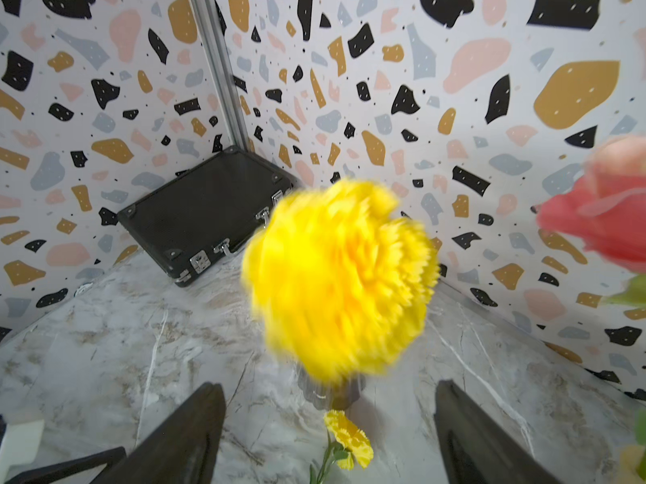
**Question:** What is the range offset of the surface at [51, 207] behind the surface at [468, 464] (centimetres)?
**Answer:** The depth gap between the surface at [468, 464] and the farther surface at [51, 207] is 40.0 cm.

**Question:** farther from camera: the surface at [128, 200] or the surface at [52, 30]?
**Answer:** Checking the surface at [128, 200] against the surface at [52, 30], the farther from the camera turns out to be the surface at [128, 200].

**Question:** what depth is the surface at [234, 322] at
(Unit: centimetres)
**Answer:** The z-distance from the camera to the surface at [234, 322] is 47.3 cm.

